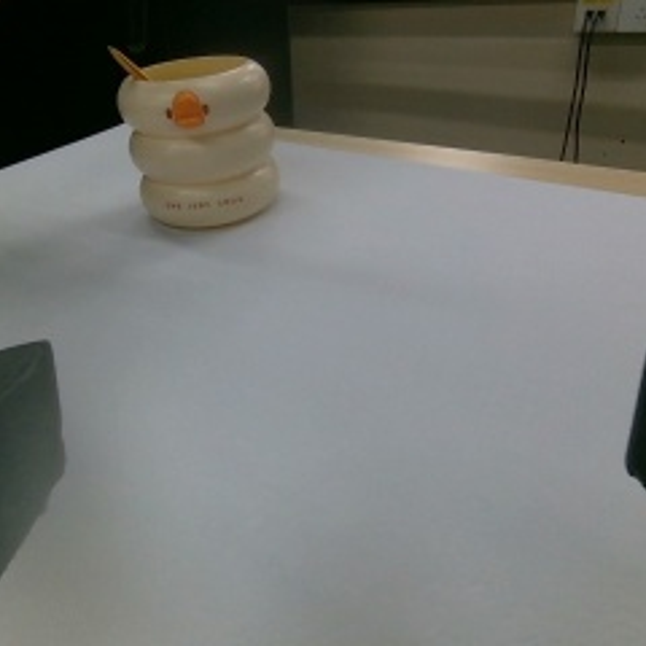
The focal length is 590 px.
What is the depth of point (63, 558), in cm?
19.8
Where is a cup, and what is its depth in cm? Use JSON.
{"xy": [200, 141], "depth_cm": 37.2}
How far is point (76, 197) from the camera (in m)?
0.494
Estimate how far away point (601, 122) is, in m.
1.339
